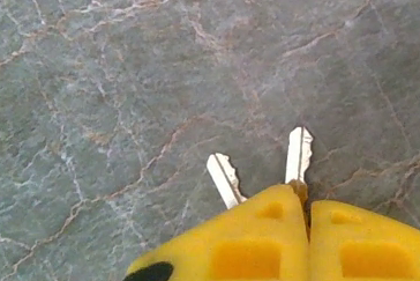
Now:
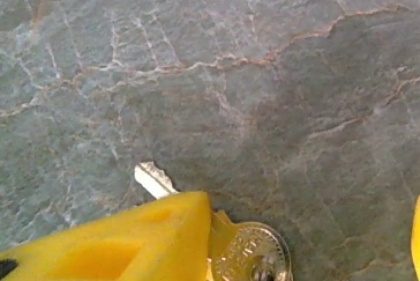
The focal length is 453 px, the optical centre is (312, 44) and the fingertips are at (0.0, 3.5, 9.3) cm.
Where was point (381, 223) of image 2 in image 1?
[362, 133]
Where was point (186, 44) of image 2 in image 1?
out of view
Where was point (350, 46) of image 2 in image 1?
out of view
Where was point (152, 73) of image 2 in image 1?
[130, 9]
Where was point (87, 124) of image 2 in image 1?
[73, 65]
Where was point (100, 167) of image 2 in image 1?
[89, 104]
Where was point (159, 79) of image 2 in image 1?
[137, 14]
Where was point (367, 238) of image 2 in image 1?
[349, 149]
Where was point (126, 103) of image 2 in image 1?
[108, 41]
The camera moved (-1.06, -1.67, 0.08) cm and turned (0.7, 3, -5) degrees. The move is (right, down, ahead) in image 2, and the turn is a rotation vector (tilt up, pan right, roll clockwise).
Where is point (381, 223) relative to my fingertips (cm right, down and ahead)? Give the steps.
Match in image 1: (362, 133)
Lens distortion: small
With the camera's turn undone = (362, 133) rotated by (-0.7, -3, 5) degrees = (330, 141)
Disparity in y = 141 - 223 = -82 px
Pixels from centre = 141 - 44 = 97 px
Depth = (focal length * move down - pixels from centre * move ahead) / disparity = (453 * (-1.67) - 97 * 0.08) / (-82) = (-756.51 - 7.76) / (-82) = -764.27 / (-82) = 9.3 cm
Right of the camera = (x - centre x) * depth / focal length = (381 - 312) * 9.3 / 453 = 1.4 cm
Down from the camera = (y - centre y) * depth / focal length = (223 - 44) * 9.3 / 453 = 3.7 cm
From the fingertips = (right, down, depth) - fingertips = (1.4, 3.7, 9.3) - (0.0, 3.5, 9.3) = (1.4, 0.2, 0.0) cm
Between the fingers? yes
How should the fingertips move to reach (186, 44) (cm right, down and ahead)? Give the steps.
Match in image 1: out of view, so can't triangulate
Depth by eye: about 9.9 cm
Right of the camera = (x - centre x) * depth / focal length = (186 - 312) * 9.9 / 453 = -2.8 cm
Down from the camera = (y - centre y) * depth / focal length = (44 - 44) * 9.9 / 453 = 0.0 cm
From the fingertips = (right, down, depth) - fingertips = (-2.8, 0.0, 9.9) - (0.0, 3.5, 9.3) = (-2.8, -3.5, 0.6) cm
Between the fingers? no
